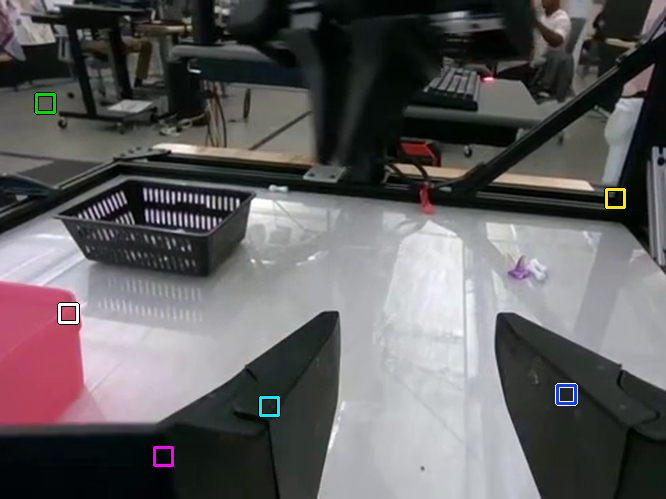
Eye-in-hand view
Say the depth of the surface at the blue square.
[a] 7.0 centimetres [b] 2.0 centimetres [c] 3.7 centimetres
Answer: a
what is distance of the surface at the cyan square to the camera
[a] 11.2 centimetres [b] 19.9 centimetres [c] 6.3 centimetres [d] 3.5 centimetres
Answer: c
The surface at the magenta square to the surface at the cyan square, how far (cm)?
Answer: 2.7 centimetres
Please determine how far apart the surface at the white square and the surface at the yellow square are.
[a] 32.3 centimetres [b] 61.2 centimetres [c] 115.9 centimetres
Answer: b
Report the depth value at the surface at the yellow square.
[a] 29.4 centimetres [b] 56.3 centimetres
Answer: b
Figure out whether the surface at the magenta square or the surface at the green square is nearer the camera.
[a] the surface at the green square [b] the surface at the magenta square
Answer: b
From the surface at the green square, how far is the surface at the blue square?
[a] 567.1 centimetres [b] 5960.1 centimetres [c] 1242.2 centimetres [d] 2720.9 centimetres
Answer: a
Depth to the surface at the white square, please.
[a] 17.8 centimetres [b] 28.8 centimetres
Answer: b
